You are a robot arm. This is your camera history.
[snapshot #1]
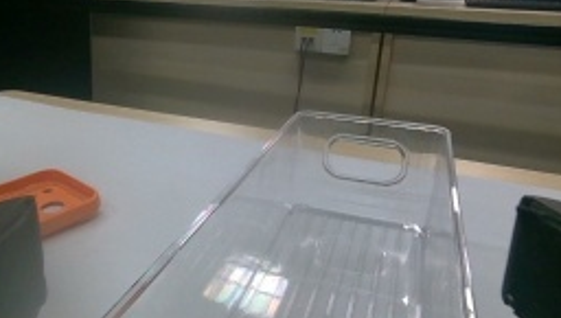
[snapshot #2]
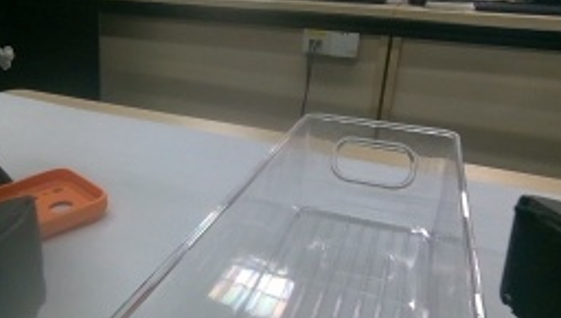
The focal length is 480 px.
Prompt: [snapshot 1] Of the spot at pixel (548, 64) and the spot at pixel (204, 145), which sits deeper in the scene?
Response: spot at pixel (548, 64)

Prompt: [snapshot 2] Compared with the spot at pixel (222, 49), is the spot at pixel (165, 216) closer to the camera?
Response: Yes

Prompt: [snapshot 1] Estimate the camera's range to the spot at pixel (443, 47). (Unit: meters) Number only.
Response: 1.47

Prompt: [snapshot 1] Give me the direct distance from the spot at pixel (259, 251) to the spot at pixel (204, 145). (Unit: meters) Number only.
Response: 0.20

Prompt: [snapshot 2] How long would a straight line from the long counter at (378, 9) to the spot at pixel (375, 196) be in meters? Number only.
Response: 0.88

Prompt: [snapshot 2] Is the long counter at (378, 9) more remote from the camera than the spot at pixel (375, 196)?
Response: Yes

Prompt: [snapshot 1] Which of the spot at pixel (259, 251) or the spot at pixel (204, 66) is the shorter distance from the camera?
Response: spot at pixel (259, 251)

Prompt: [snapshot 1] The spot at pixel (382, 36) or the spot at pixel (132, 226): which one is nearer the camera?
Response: spot at pixel (132, 226)

